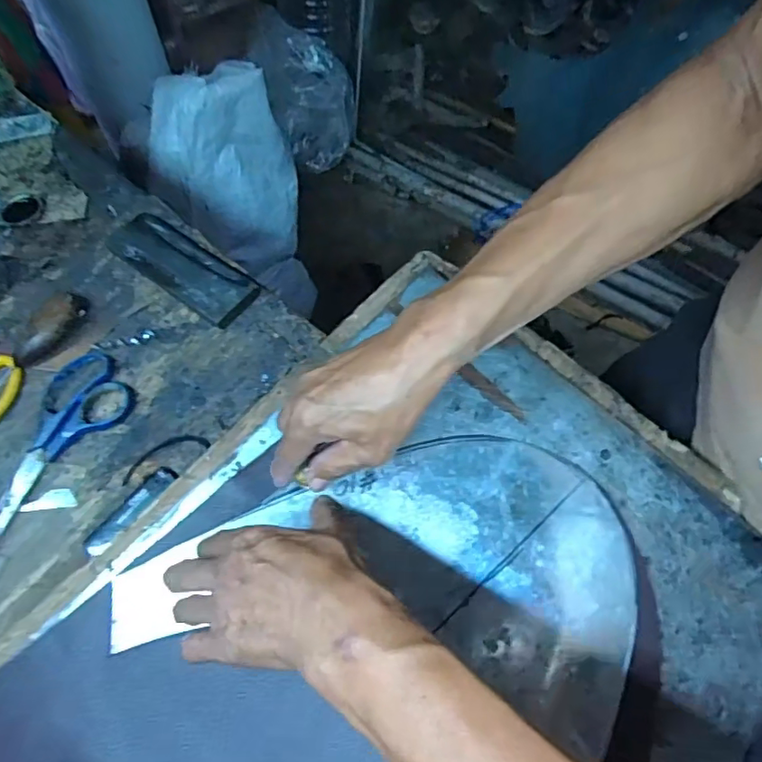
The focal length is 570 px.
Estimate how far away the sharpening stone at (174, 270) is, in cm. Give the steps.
Opposite edges: (124, 224), (244, 310)
Physical span: about 13.7 cm
Span in pixels = sqrt((244 - 124)^2 + (310 - 224)^2) = 148 px
Depth = focal length * physical span / span in pixels = 570 * 13.7 / 148 = 52.8 cm
